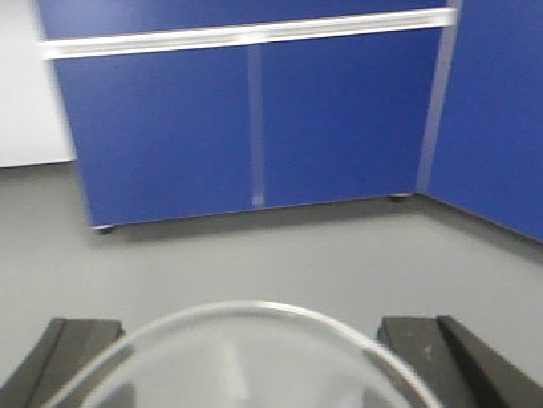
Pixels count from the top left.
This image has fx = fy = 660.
**How much further from the lens than the surface at (110, 334) is the surface at (138, 117), in metres?**
1.23 m

**Depth reading at the surface at (541, 371), in metres?**
1.29 m

**1.9 m — is the surface at (173, 132) closer than that to the camera?**
Yes

**How far do you reckon the surface at (142, 59) is from the surface at (132, 186), in metres?**
0.32 m

**Could you estimate how far the surface at (142, 59) is from the camera, in metres?**
1.25 m

**Estimate the distance between the camera and the surface at (132, 186). Measure in metres.**
1.45 m

**What distance separates the surface at (193, 168) from the camera, in metres?**
1.44 m

